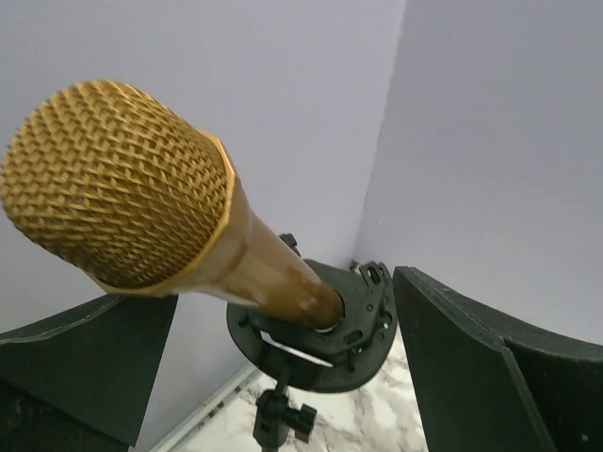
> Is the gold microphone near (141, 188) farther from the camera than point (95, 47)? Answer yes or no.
No
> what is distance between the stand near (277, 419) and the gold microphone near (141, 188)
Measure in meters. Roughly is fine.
About 0.18 m apart.
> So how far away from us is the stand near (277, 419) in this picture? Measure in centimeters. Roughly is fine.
Around 21 cm.
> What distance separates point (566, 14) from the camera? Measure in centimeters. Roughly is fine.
42 cm, roughly.
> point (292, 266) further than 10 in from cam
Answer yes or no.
No
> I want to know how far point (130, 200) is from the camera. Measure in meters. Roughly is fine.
Estimated at 0.07 m.
